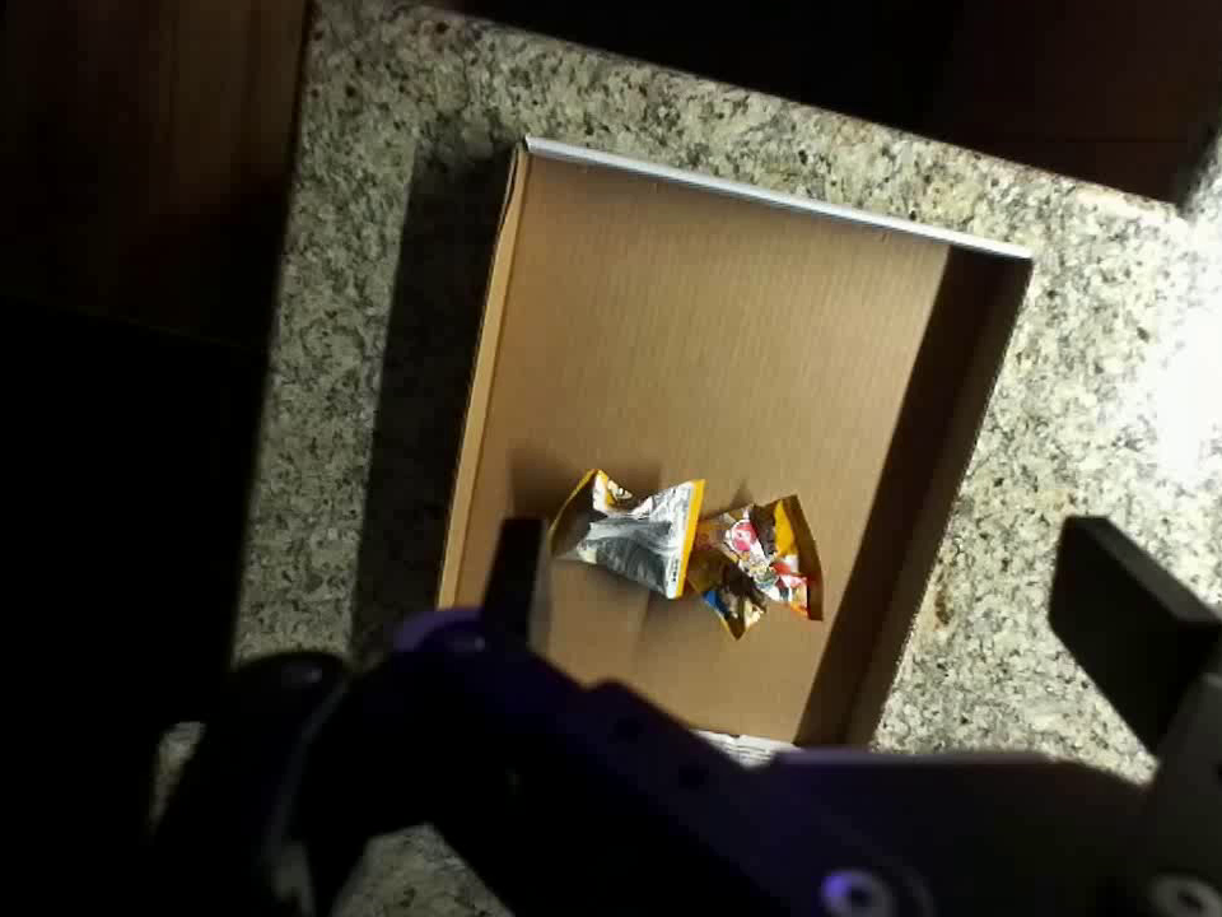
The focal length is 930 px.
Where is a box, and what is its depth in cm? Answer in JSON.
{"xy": [744, 335], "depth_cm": 62.2}
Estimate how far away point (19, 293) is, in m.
1.593
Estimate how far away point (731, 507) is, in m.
0.659
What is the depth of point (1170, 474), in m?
0.653
